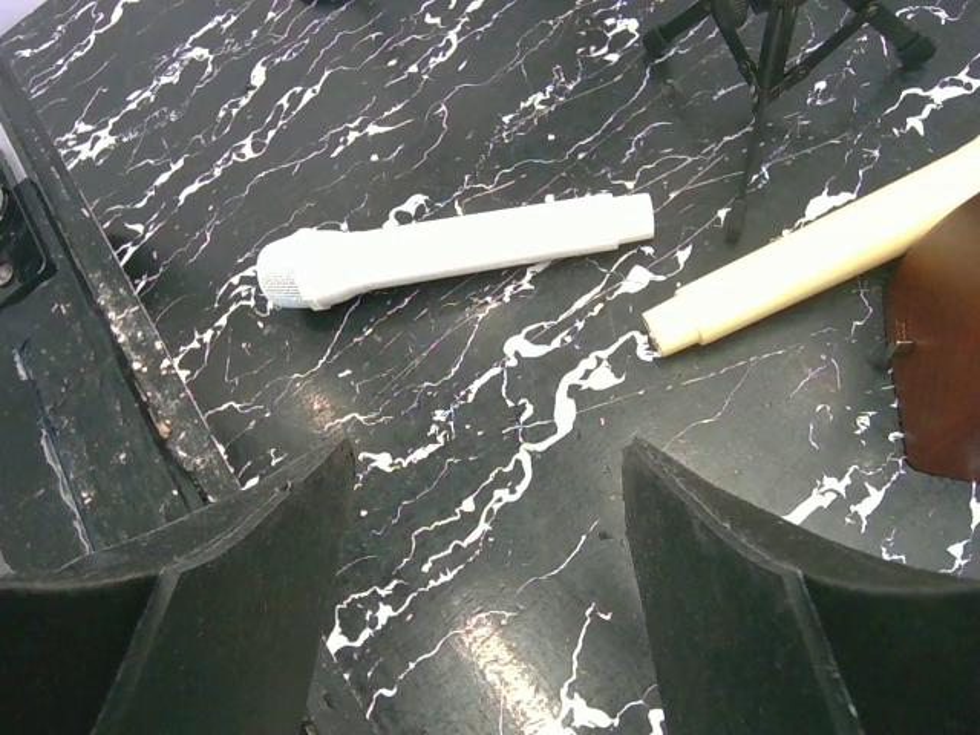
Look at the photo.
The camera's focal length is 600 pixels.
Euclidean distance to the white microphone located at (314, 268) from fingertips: 0.237 m
